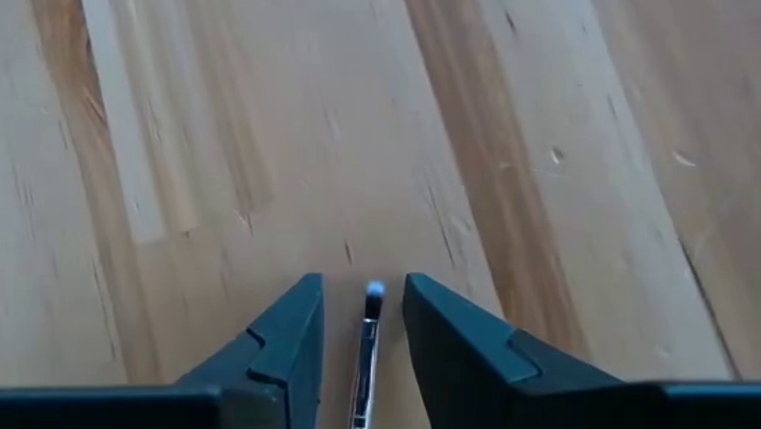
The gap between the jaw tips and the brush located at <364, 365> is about 0.7 in.
